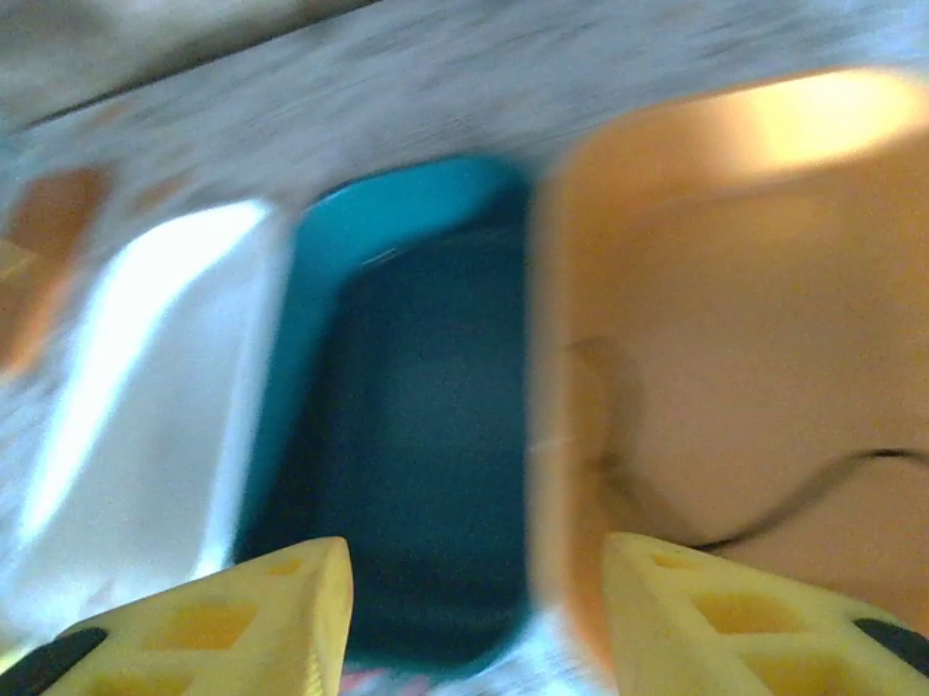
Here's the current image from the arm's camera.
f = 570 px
fingertips to the orange tray at column 726, row 334 under 0.37 meters? (Y/N) -> Y
Should the end effector go left or right so it's aligned with the teal tray at column 408, row 421? -> left
From the wrist camera view, is the white tray at column 147, row 393 on the gripper's left side? (Y/N) -> Y
How far to go forward till I'm level with the white tray at column 147, row 393? A rough figure will do. -> approximately 0.29 meters
Approach-axis distance from fingertips to the teal tray at column 408, row 421, please. A rough figure will do. -> approximately 0.21 meters
